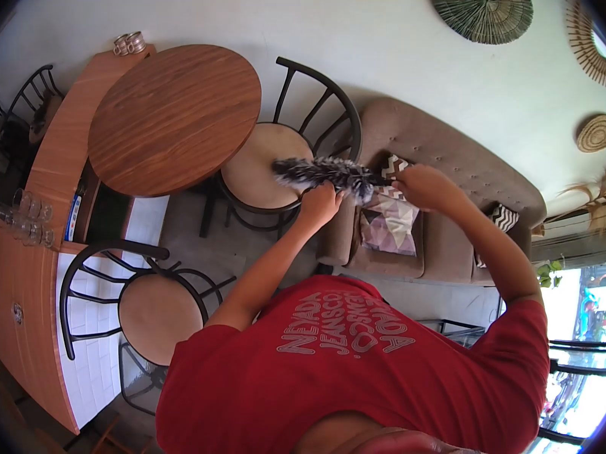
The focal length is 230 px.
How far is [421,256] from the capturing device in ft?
4.008

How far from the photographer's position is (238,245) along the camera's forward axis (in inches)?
57.00

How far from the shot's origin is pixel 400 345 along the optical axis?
23.0 centimetres

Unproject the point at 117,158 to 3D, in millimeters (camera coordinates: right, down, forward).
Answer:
(-526, -195, 484)

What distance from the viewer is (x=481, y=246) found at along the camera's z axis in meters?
0.300

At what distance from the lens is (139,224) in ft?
3.277

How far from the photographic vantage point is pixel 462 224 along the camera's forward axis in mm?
311

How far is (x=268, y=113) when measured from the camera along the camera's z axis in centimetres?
84.4

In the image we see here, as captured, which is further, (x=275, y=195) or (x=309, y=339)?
(x=275, y=195)

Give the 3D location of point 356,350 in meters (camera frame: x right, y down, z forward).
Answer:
(0.062, 0.142, 0.237)

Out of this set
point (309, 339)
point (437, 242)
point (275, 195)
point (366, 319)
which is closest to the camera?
point (309, 339)

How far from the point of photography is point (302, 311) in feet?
1.222

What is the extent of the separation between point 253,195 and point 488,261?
733mm

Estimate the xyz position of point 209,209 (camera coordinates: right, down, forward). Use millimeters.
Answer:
(-602, -113, 1425)

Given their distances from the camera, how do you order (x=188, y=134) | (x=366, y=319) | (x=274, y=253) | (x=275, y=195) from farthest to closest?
(x=275, y=195)
(x=188, y=134)
(x=274, y=253)
(x=366, y=319)

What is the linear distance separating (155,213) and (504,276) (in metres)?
1.518

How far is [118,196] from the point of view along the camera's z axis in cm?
81.8

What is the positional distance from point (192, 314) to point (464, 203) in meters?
0.818

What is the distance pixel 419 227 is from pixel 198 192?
4.606 ft

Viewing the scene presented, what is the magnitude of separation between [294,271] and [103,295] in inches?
48.13

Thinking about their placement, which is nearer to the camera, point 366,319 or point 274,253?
point 366,319

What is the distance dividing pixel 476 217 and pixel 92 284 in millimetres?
1225
